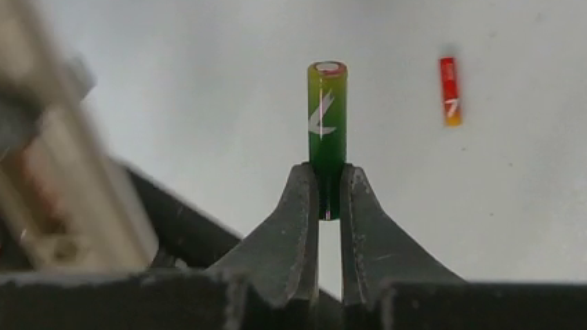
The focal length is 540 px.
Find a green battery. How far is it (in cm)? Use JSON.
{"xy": [328, 76], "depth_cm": 12.7}
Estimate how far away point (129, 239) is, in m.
0.21
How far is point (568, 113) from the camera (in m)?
0.33
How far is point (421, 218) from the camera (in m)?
0.35
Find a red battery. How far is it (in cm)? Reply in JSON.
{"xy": [448, 64], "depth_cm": 34.0}
